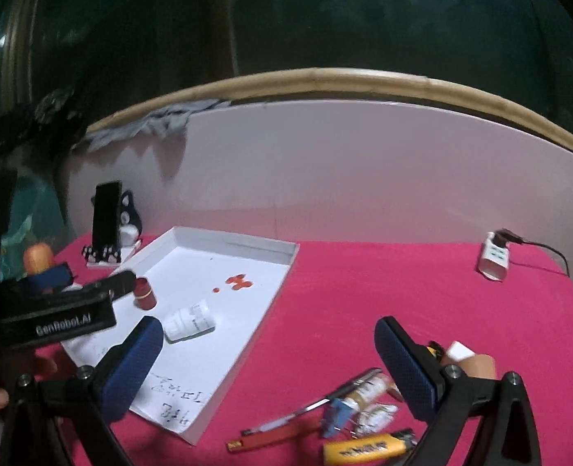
Query: Measure how far the bright pink cloth-covered table located at (374, 294) and the pale bamboo-like rail located at (353, 78) are from each other. Use cm. A rough figure will do.
Result: approximately 34 centimeters
Query: What is the range offset of the spot at (161, 41) behind the bright pink cloth-covered table located at (374, 294)? Use cm. A rough figure will do.
Result: approximately 9 centimeters
Query: Tell me if the pale bamboo-like rail located at (353, 78) is nearer to the camera than 10 centimeters. True or false?
Result: false
